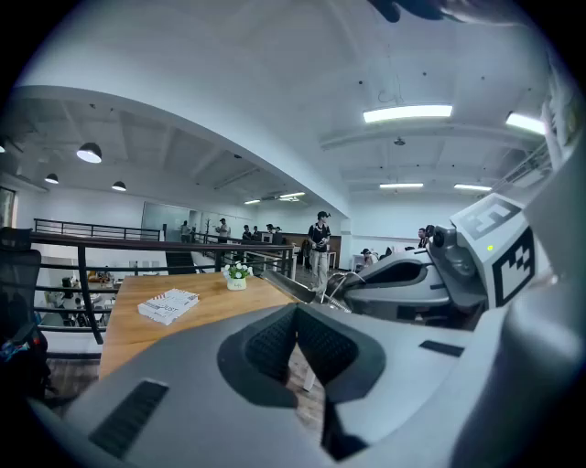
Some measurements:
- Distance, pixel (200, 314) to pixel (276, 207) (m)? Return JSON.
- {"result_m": 5.82}
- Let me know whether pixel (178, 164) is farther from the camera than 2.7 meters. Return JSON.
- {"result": true}
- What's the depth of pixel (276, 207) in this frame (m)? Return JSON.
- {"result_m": 6.08}
